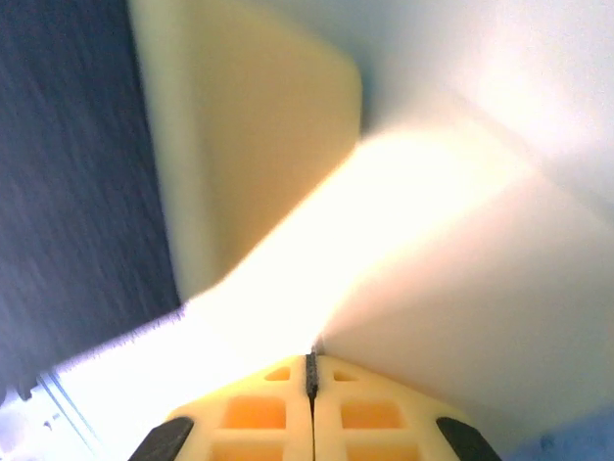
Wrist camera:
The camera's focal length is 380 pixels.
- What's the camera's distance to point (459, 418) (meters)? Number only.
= 0.062
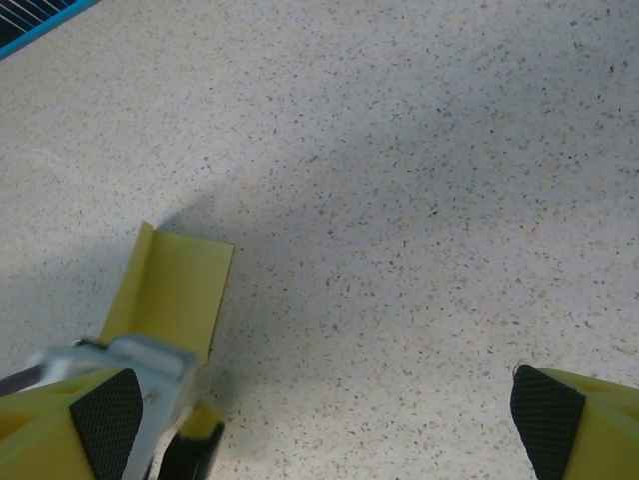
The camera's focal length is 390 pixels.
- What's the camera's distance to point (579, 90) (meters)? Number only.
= 0.234
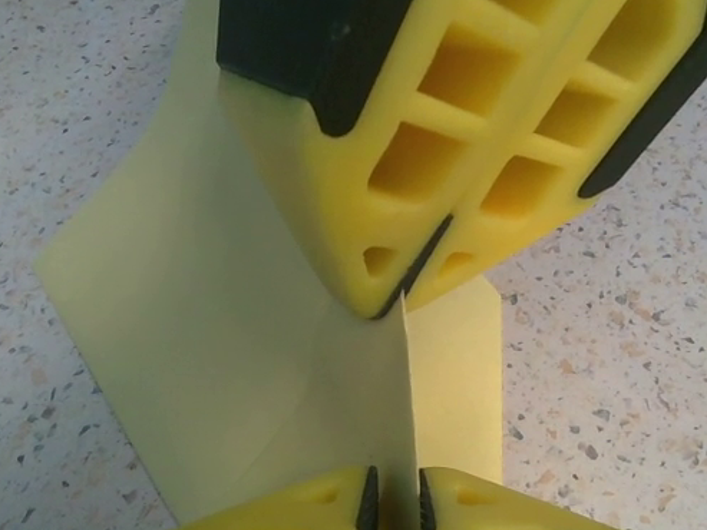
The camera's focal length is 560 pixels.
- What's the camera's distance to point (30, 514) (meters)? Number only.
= 0.125
